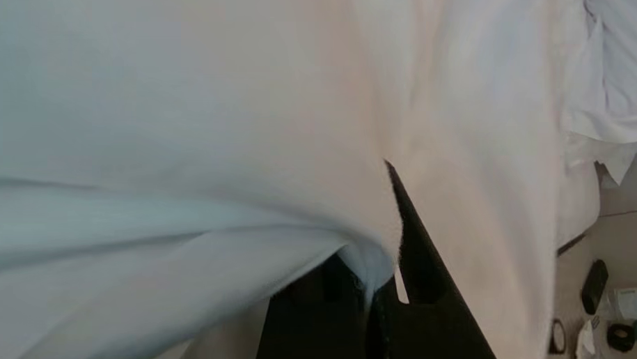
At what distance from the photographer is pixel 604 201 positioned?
39.28 inches

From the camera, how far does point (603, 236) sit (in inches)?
39.74

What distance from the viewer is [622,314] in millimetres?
938

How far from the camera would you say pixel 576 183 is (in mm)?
720

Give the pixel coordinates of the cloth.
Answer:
(147,107)

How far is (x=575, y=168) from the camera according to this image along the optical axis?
69.7cm

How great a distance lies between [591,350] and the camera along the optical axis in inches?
31.30

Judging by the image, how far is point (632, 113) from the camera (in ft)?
2.116

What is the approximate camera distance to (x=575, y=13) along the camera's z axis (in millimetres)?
634
